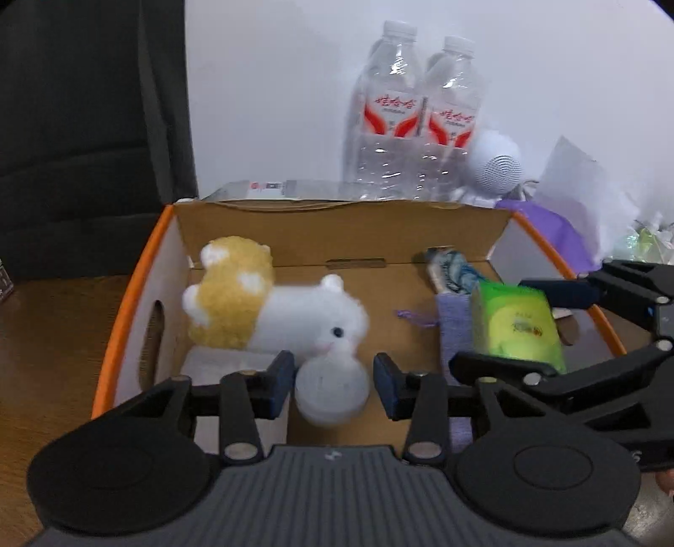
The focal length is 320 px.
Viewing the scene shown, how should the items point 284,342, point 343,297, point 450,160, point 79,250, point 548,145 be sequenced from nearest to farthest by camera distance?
1. point 284,342
2. point 343,297
3. point 79,250
4. point 450,160
5. point 548,145

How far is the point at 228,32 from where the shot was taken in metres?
0.219

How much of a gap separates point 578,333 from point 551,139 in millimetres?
312

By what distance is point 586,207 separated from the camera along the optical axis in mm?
227

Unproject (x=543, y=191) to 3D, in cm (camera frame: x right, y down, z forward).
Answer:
(22.5, -9.9, 28.2)

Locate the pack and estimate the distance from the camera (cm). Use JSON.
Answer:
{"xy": [516, 326], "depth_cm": 14.6}

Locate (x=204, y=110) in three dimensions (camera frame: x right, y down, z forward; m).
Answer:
(-0.139, -0.180, 0.274)

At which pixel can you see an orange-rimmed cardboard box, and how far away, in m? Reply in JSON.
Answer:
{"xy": [337, 229], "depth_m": 0.262}

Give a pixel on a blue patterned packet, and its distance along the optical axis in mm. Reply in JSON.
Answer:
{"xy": [448, 269], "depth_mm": 274}

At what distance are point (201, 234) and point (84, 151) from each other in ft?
0.415

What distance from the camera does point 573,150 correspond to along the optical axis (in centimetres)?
23.2

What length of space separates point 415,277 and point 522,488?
254 mm

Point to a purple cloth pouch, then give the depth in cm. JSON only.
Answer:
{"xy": [453, 328], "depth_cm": 22.3}

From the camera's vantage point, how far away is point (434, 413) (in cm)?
7.5

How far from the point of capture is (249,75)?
258mm

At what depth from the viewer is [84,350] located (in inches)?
7.39

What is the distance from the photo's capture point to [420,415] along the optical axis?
7.4 cm

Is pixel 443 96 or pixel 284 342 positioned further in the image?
pixel 443 96

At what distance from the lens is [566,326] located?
8.53 inches

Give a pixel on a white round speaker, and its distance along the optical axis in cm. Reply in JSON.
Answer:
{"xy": [497, 162], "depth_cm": 29.4}

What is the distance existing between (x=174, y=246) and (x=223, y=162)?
0.500 ft

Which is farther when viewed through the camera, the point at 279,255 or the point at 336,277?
the point at 279,255
